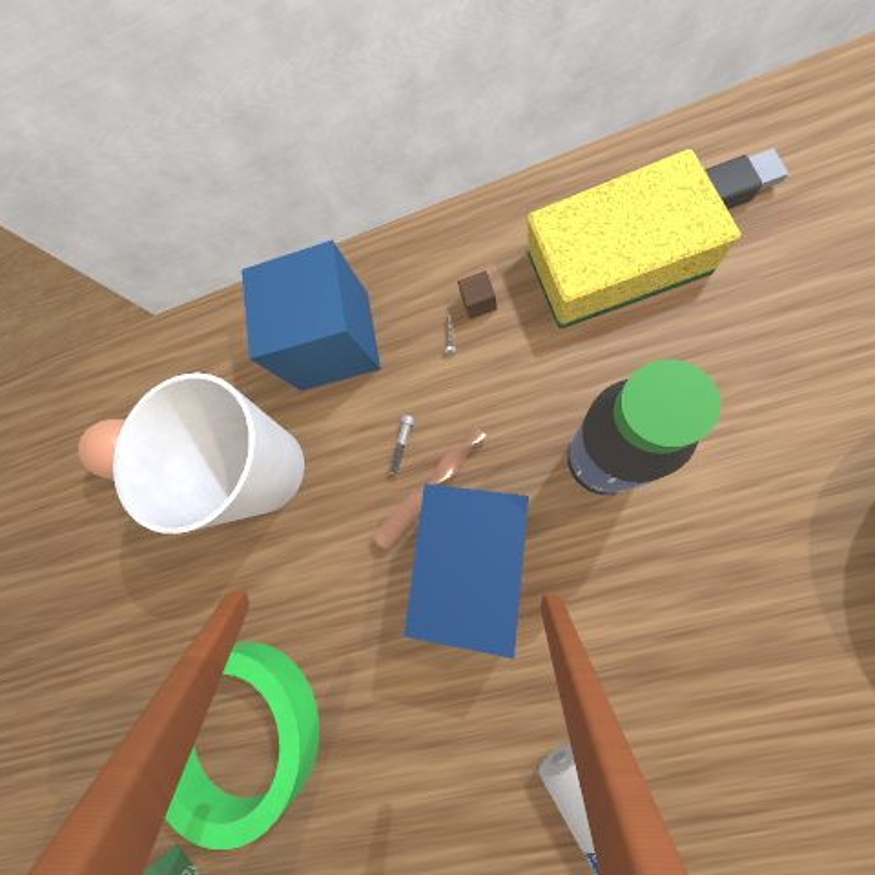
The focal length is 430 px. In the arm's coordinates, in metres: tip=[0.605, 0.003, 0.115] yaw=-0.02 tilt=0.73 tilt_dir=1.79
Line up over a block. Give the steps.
Block: pixel (467, 569)
Spot straight below the gripper: (453, 567)
Error right in the picture: about 0.006 m
Error up in the picture: about -0.001 m
Picture right, in the arm's axes = (cos(yaw), sin(yaw)) = (cos(-0.02), sin(-0.02)) = (1.000, -0.020)
Picture up, in the arm's axes = (-sin(yaw), cos(yaw)) = (0.020, 1.000)
Move = error right * picture right + error up * picture up = 0.006 * (1.000, -0.020) + (-0.001) * (0.020, 1.000) = (0.006, -0.001) m
Goal = tip + move = (0.605, 0.003) + (0.006, -0.001) = (0.611, 0.002) m
Length of the move = sqrt(0.006^2 + (-0.001)^2) = 0.006 m
Lined up to begin with (within 0.02 m)? 0.006 < 0.02, so yes
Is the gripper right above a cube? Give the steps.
Cube: pixel (478, 294)
Spot straight below the gripper: (453, 567)
Error right in the picture: about 0.009 m
Error up in the picture: about 0.165 m
Picture right, in the arm's axes = (cos(yaw), sin(yaw)) = (cos(-0.02), sin(-0.02)) = (1.000, -0.020)
Picture up, in the arm's axes = (-sin(yaw), cos(yaw)) = (0.020, 1.000)
Move = error right * picture right + error up * picture up = 0.009 * (1.000, -0.020) + 0.165 * (0.020, 1.000) = (0.012, 0.165) m
Goal = tip + move = (0.605, 0.003) + (0.012, 0.165) = (0.617, 0.168) m
Length of the move = sqrt(0.012^2 + 0.165^2) = 0.165 m
Lined up (within 0.02 m)? 0.165 >= 0.02, so no
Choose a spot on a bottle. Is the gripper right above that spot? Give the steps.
Bottle: pixel (649, 422)
Spot straight below the gripper: (453, 567)
Error right in the picture: about 0.075 m
Error up in the picture: about 0.054 m
Picture right, in the arm's axes = (cos(yaw), sin(yaw)) = (cos(-0.02), sin(-0.02)) = (1.000, -0.020)
Picture up, in the arm's axes = (-sin(yaw), cos(yaw)) = (0.020, 1.000)
Move = error right * picture right + error up * picture up = 0.075 * (1.000, -0.020) + 0.054 * (0.020, 1.000) = (0.076, 0.052) m
Goal = tip + move = (0.605, 0.003) + (0.076, 0.052) = (0.681, 0.055) m
Length of the move = sqrt(0.076^2 + 0.052^2) = 0.092 m
Lined up (within 0.02 m)? 0.092 >= 0.02, so no
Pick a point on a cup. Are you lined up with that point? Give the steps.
Cup: pixel (203, 456)
Spot straight below the gripper: (453, 567)
Error right in the picture: about -0.176 m
Error up in the picture: about 0.062 m
Picture right, in the arm's axes = (cos(yaw), sin(yaw)) = (cos(-0.02), sin(-0.02)) = (1.000, -0.020)
Picture up, in the arm's axes = (-sin(yaw), cos(yaw)) = (0.020, 1.000)
Move = error right * picture right + error up * picture up = -0.176 * (1.000, -0.020) + 0.062 * (0.020, 1.000) = (-0.175, 0.066) m
Goal = tip + move = (0.605, 0.003) + (-0.175, 0.066) = (0.430, 0.069) m
Length of the move = sqrt((-0.175)^2 + 0.066^2) = 0.187 m
Lined up (within 0.02 m)? 0.187 >= 0.02, so no
